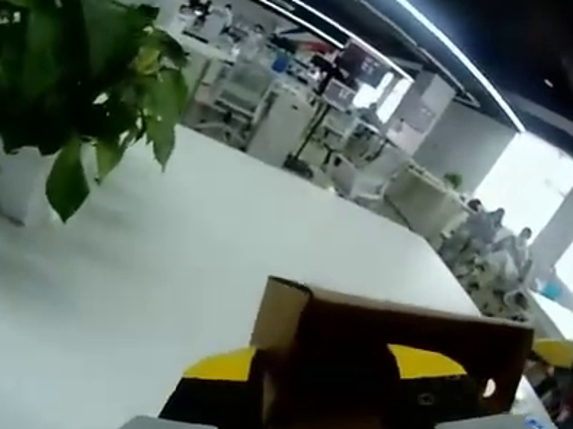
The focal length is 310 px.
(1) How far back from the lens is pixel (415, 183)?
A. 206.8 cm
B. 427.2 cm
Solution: B
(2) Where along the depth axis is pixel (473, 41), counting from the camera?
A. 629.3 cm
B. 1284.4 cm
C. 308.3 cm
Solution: C
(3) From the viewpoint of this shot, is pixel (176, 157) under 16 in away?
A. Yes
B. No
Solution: B
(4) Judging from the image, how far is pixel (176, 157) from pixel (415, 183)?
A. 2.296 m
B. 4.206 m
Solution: B
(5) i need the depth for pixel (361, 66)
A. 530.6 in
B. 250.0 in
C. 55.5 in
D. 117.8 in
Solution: D
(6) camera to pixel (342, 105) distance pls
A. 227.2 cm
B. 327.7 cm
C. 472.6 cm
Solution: B
